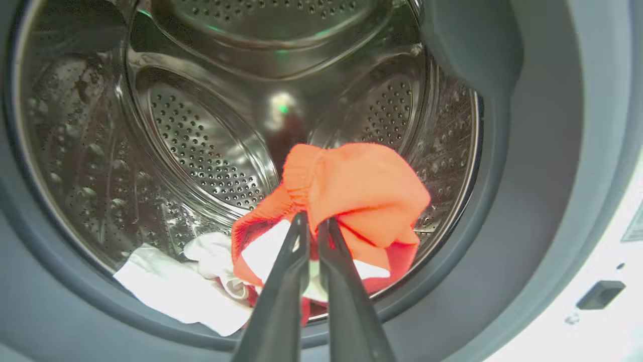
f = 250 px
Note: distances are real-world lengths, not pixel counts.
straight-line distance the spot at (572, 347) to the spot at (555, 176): 139mm
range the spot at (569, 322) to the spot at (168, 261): 307mm
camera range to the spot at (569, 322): 144mm
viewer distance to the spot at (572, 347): 150mm
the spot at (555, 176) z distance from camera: 95mm
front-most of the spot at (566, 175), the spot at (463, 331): the spot at (566, 175)
